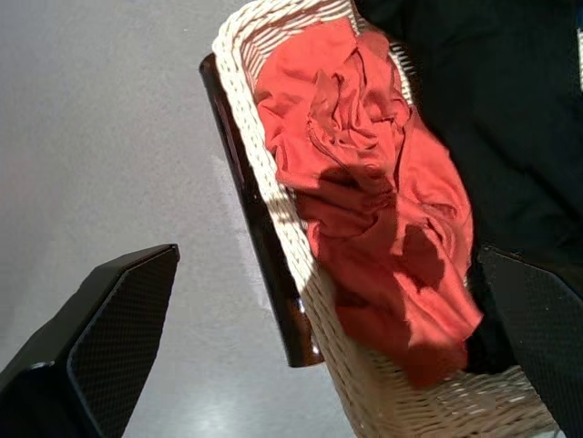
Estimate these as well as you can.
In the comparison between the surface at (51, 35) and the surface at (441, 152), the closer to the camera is the surface at (441, 152).
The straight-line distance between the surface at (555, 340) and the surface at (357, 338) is 191 mm.
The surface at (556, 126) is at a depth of 206 mm.
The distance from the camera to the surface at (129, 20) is 684 mm.
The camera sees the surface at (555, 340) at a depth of 77 mm.
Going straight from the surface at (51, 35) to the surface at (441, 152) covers 819 mm.
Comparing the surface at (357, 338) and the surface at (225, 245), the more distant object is the surface at (225, 245).
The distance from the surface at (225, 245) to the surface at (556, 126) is 508 mm.
